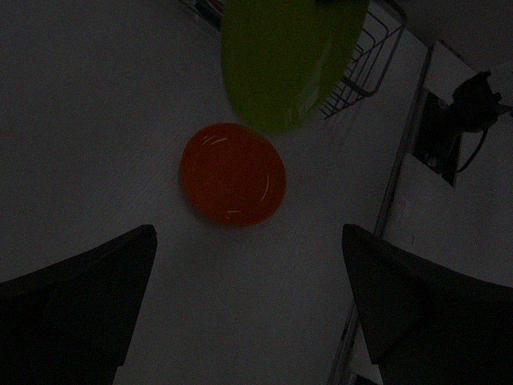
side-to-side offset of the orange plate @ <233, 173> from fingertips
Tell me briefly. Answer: Should be 2.8 cm left.
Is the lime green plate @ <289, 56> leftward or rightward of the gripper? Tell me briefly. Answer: Right!
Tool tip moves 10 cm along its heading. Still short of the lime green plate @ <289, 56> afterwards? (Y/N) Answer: Y
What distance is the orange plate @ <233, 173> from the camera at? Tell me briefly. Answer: Estimated at 43.7 cm.
